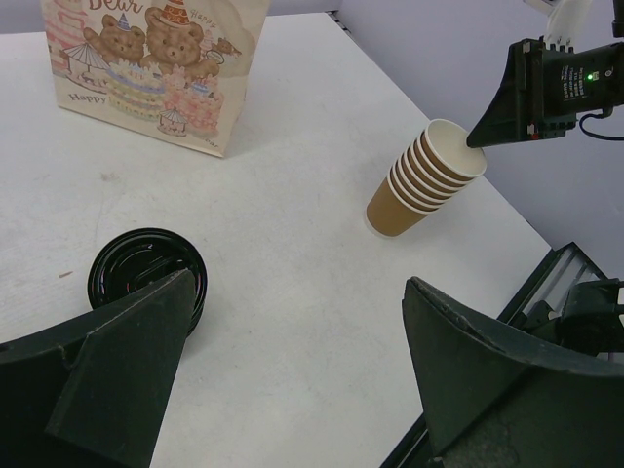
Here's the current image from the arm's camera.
Measuring how far the lid at column 143, row 255 is from the cup at column 462, row 163, with the tape's end hooked on the cup at column 462, row 163, which way does the tape run across the photo: right or left?
Left
If a curtain were drawn across the photo starting from the right edge, would the lid at column 143, row 255 be hidden before the centre is?
No
